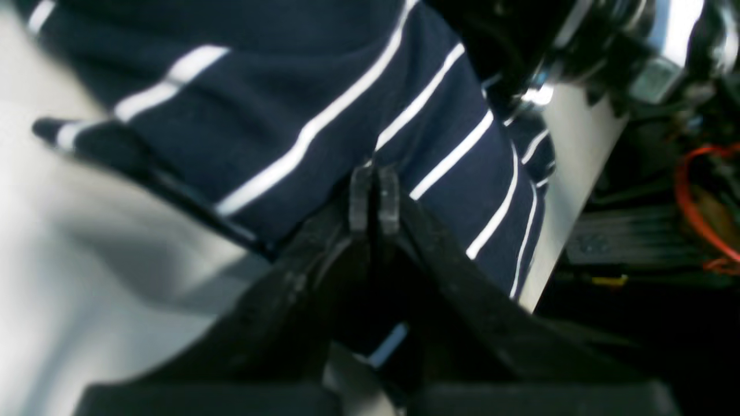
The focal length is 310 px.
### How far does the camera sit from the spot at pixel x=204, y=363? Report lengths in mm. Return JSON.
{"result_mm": 51}

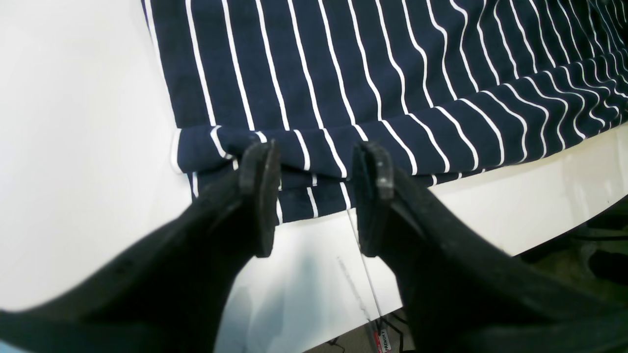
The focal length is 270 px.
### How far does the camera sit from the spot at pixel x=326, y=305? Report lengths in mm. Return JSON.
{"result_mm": 208}

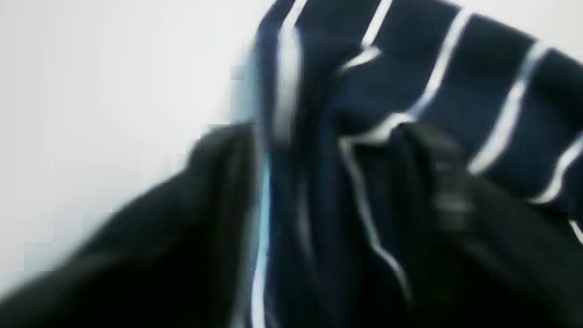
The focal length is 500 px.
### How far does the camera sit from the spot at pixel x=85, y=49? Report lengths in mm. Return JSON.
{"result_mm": 194}

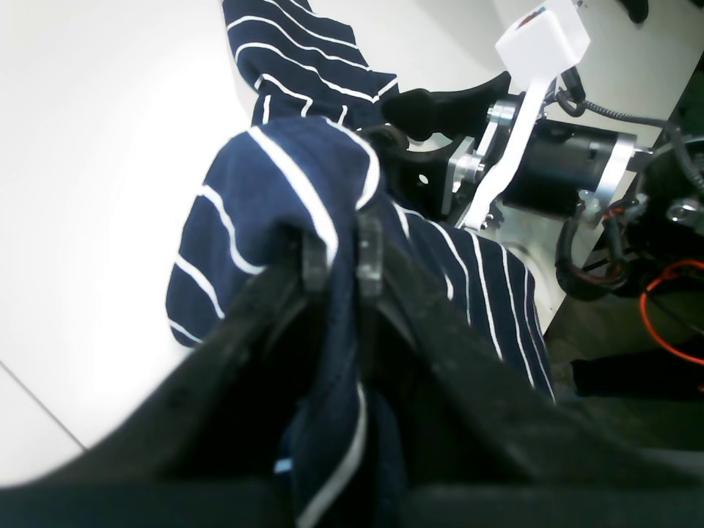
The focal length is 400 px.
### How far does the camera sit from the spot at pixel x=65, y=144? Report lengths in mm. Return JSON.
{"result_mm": 225}

